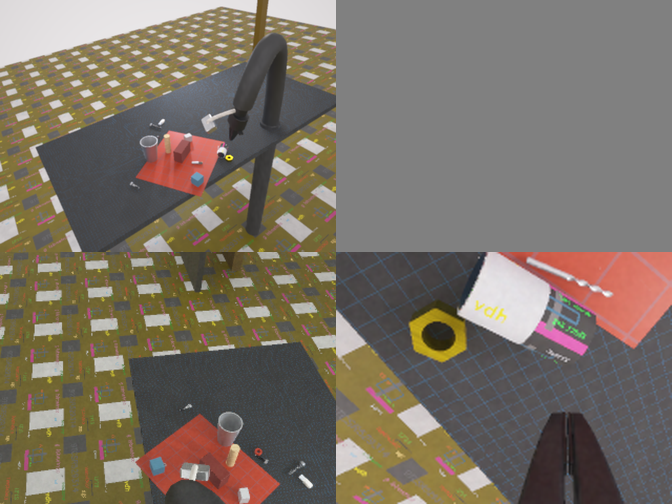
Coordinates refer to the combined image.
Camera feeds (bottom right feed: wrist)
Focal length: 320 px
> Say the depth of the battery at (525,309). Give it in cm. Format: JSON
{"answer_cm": 14.6}
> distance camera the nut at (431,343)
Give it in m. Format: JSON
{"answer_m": 0.180}
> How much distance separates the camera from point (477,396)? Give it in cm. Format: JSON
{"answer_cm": 20.8}
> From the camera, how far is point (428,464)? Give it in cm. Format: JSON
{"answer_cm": 139.1}
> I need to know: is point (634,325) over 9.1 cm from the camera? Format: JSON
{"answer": true}
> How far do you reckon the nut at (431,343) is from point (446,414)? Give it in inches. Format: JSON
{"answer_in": 2.1}
